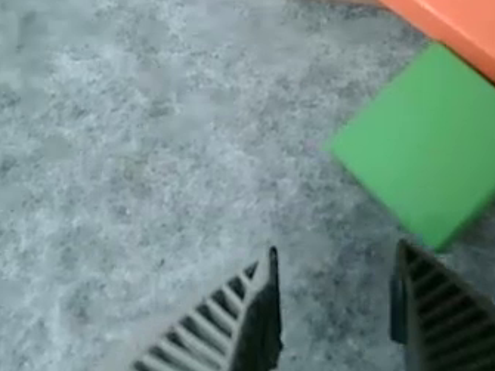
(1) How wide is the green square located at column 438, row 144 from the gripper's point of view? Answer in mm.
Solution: 34 millimeters
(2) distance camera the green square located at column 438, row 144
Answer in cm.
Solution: 13.9 centimeters
